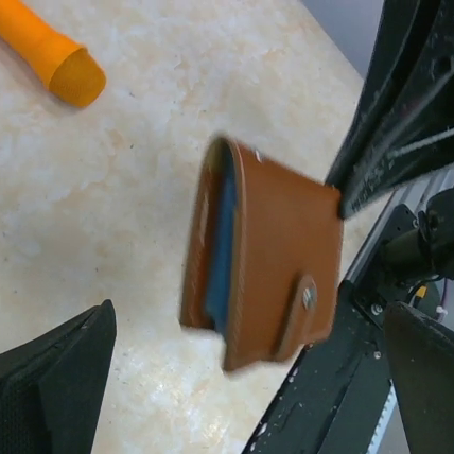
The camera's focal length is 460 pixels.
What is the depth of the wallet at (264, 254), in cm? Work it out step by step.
Actual span ≈ 7.8 cm
Endpoints: (249, 365), (277, 163)
Span in the image = √((277 - 249)² + (365 - 163)²) = 204 px
Depth = focal length × actual span / span in the image = 460 × 7.8 / 204 = 17.6 cm
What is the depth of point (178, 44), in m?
0.515
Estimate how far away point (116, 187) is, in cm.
41.3
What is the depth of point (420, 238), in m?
0.528
